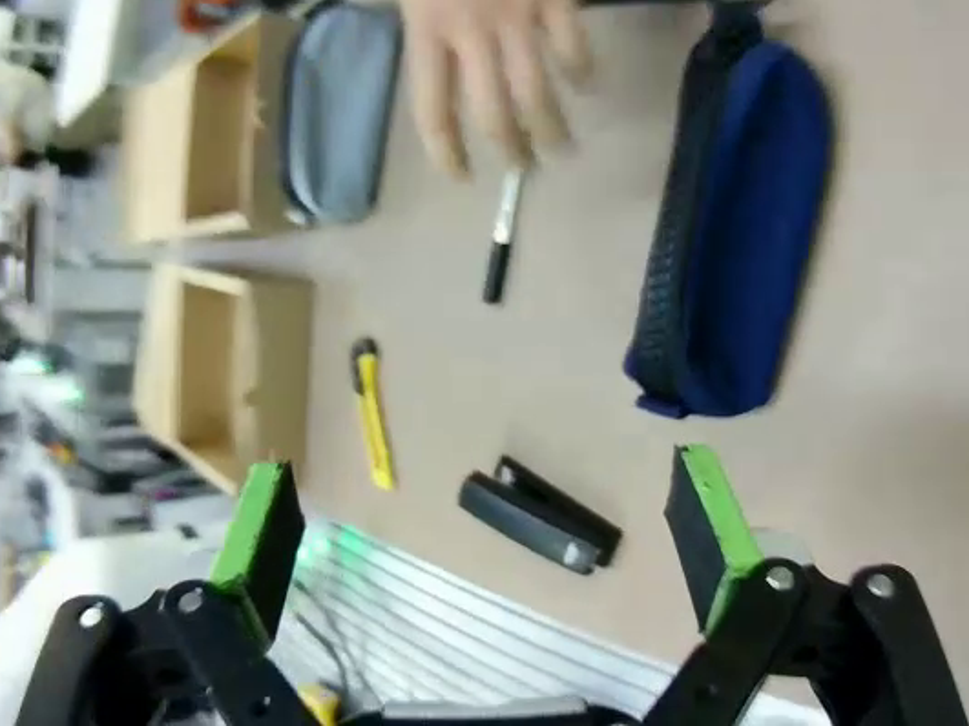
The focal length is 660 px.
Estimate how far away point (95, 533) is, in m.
2.316
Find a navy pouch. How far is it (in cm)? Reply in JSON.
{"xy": [754, 137], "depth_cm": 31.7}
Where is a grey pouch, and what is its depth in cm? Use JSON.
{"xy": [347, 46], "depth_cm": 59.1}
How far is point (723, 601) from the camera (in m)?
0.091
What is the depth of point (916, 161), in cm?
29.6
